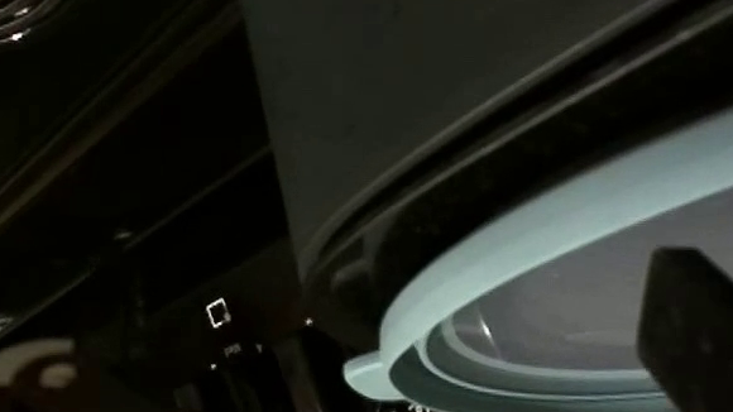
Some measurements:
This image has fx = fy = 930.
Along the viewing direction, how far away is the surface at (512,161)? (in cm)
17.7 cm.
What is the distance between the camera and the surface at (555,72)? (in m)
0.167 m.
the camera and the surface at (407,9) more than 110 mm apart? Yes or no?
Yes.
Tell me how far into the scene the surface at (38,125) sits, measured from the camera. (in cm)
58.1 cm.
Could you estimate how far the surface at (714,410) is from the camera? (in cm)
14.8 cm.
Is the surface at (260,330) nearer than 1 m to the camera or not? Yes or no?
Yes.
